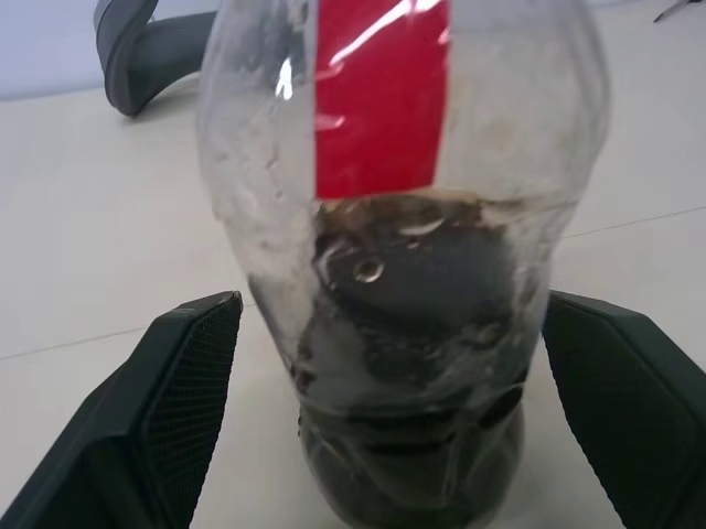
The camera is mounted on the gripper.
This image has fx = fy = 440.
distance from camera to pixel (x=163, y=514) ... 62 millimeters
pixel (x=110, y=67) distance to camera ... 319 millimeters
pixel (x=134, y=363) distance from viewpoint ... 66 millimeters
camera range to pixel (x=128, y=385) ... 62 millimeters
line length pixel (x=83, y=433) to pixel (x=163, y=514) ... 17 millimeters
